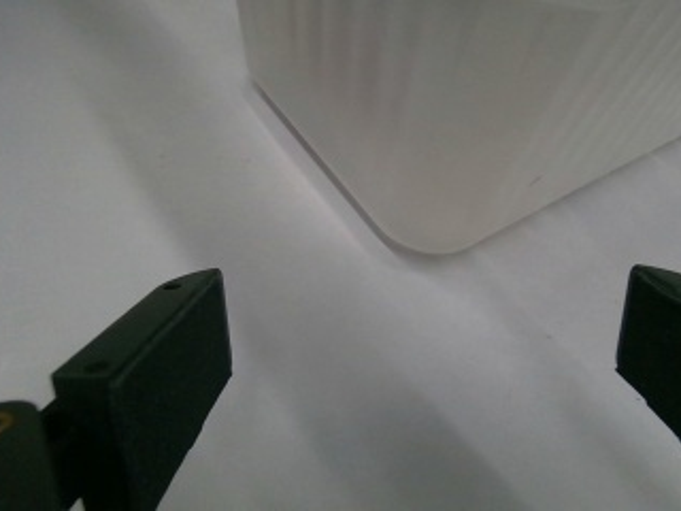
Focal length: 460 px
Where along the depth axis is the spot at [428, 150], counting from the camera? Answer: Around 119 millimetres.
the spot at [590, 290] further than 90 millimetres from cam Answer: Yes.
depth of the spot at [475, 160] Answer: Around 116 millimetres.
Which is nearer to us in this shot, the spot at [196, 160] or the spot at [216, 480]? Answer: The spot at [216, 480].
